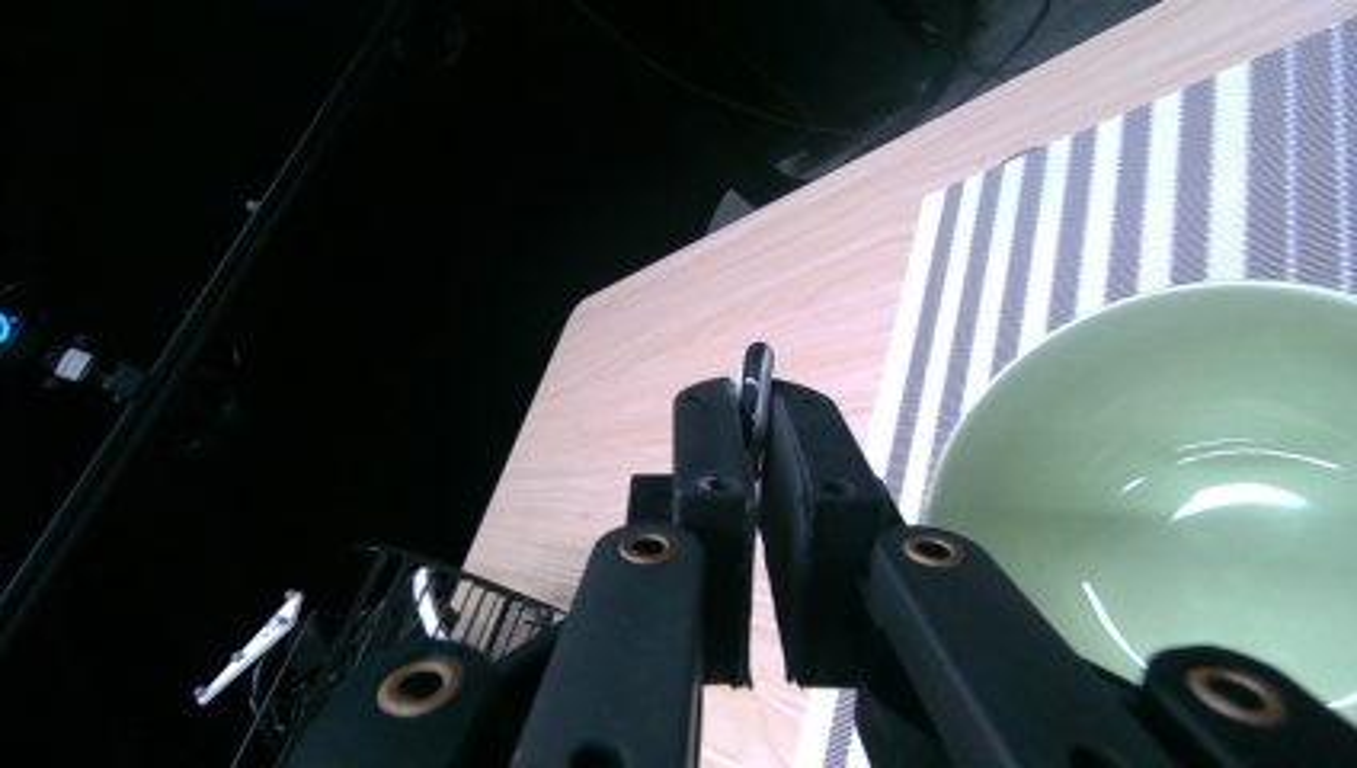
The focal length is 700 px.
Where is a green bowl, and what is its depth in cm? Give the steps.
Location: (1192, 481)
Opposite edges: (1140, 299), (1140, 670)
Span in the image = 670 - 299 = 371 px
True span ≈ 10.7 cm
Depth = focal length · true span / span in the image = 700 · 10.7 / 371 = 20.2 cm
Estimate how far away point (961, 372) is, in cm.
31.6
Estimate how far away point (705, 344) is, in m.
0.523
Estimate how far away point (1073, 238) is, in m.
0.302
